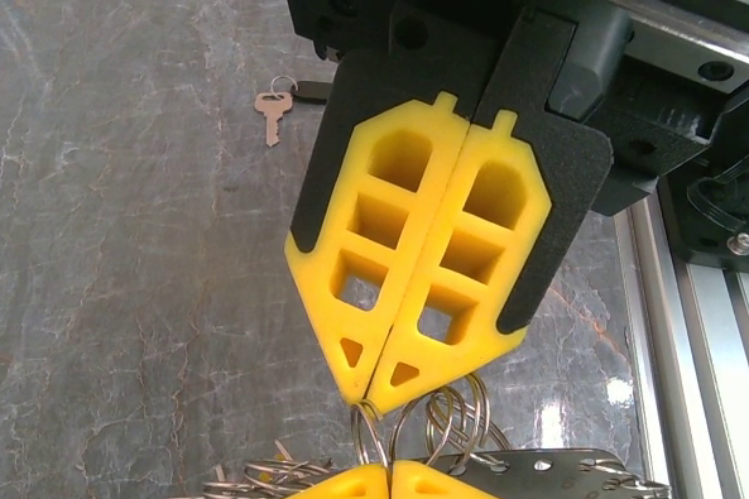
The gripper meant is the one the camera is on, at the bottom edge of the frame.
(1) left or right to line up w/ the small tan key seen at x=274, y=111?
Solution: left
